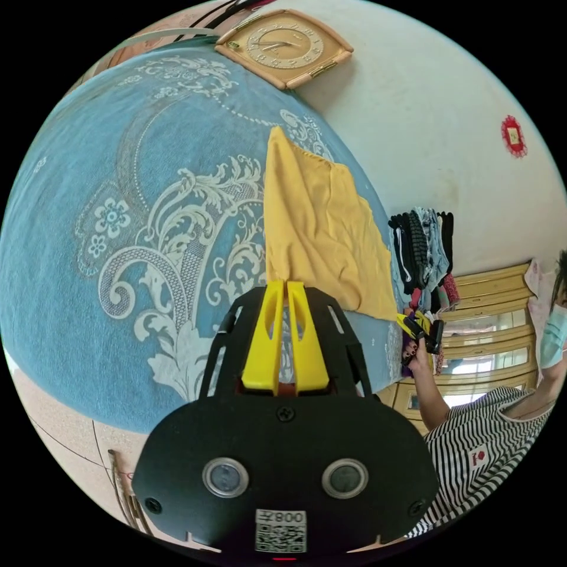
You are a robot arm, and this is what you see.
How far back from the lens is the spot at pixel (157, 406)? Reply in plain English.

The camera is 13.1cm from the spot at pixel (157, 406).

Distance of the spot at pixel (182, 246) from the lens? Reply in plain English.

Maybe 18.7cm.

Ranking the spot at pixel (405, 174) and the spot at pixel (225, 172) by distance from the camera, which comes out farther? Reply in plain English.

The more distant is the spot at pixel (405, 174).

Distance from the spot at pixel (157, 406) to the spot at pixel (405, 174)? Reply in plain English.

They're about 153.0cm apart.

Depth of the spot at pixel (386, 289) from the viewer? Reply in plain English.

It's 72.1cm away.

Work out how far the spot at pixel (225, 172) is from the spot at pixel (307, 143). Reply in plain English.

Around 43.1cm, point to point.

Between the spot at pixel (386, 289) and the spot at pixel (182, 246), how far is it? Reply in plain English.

Around 82.6cm.

